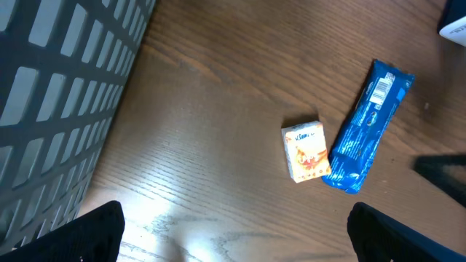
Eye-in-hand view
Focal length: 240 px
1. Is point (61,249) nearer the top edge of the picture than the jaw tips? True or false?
False
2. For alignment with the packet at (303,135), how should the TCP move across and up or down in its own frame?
3.6 inches right; 2.7 inches down
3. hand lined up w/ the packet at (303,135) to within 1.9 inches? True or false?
False
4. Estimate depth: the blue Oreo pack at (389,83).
12.6 inches
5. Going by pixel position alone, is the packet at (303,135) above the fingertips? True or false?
True
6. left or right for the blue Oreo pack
Right
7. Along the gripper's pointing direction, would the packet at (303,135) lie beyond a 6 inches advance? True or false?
True
